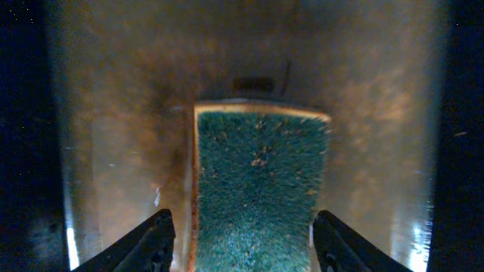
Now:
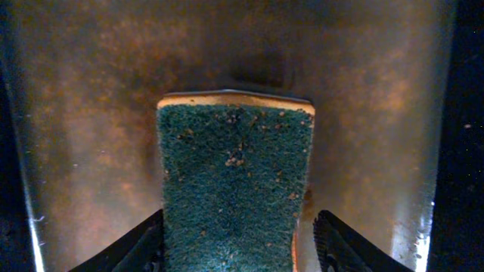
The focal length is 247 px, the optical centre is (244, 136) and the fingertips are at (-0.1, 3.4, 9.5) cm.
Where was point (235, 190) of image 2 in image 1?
[258, 188]
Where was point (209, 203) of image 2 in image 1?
[236, 198]
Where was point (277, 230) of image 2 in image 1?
[296, 223]
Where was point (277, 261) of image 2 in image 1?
[295, 250]
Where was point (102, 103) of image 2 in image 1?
[137, 110]
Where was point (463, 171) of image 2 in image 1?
[459, 175]
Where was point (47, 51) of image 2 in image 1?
[91, 64]
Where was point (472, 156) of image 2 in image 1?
[464, 161]
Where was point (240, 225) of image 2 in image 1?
[262, 219]
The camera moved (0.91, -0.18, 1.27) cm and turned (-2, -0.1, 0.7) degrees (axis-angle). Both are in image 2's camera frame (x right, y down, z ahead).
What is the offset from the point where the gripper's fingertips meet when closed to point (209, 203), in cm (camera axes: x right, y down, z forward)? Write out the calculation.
In image 1: (236, 198)
Lens distortion: small
Corrected for the turn = (236, 198) rotated by (2, 0.1, -0.7) degrees = (237, 189)
Parallax in x = 237 - 209 = 28 px
Pixels from centre = 237 - 244 = -7 px
Depth = (focal length · move right - pixels from centre · move ahead) / parallax = (247 · 0.91 - (-7) · 1.27) / 28 = (224.77 - (-8.89)) / 28 = 233.66 / 28 = 8.3 cm
Right of the camera = (x - centre x) · depth / focal length = (209 - 244) · 8.3 / 247 = -1.2 cm
Down from the camera = (y - centre y) · depth / focal length = (203 - 136) · 8.3 / 247 = 2.3 cm
Offset = (right, down, depth) - fingertips = (-1.2, 2.3, 8.3) - (-0.1, 3.4, 9.5) = (-1.1, -1.1, -1.2) cm
If I closed now, would that point be between the fingertips? maybe
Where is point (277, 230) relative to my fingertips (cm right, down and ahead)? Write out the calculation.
In image 1: (296, 223)
Lens distortion: small
Corrected for the turn = (296, 223) rotated by (2, 0.1, -0.7) degrees = (297, 213)
Parallax in x = 297 - 277 = 20 px
Pixels from centre = 297 - 244 = 53 px
Depth = (focal length · move right - pixels from centre · move ahead) / parallax = (247 · 0.91 - 53 · 1.27) / 20 = (224.77 - 67.31) / 20 = 157.46 / 20 = 7.9 cm
Right of the camera = (x - centre x) · depth / focal length = (277 - 244) · 7.9 / 247 = 1.1 cm
Down from the camera = (y - centre y) · depth / focal length = (230 - 136) · 7.9 / 247 = 3.0 cm
Offset = (right, down, depth) - fingertips = (1.1, 3.0, 7.9) - (-0.1, 3.4, 9.5) = (1.2, -0.4, -1.6) cm
If I closed now, would that point be between the fingertips? maybe
